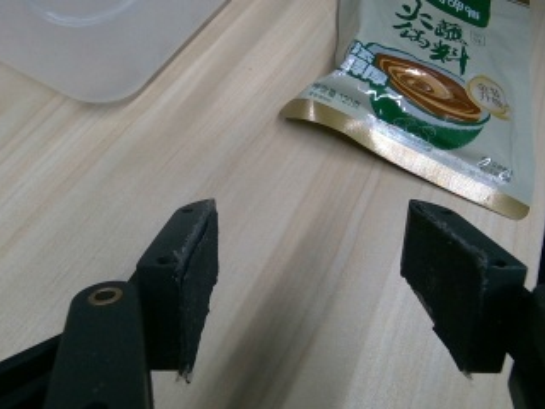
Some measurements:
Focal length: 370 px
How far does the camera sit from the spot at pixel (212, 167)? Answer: 16.1 centimeters
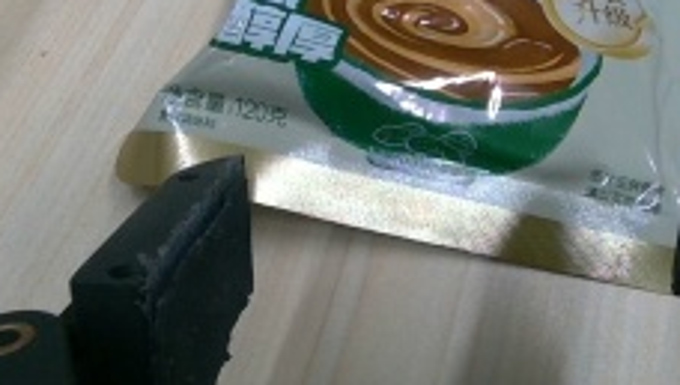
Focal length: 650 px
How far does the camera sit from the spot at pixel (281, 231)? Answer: 13.5 centimeters
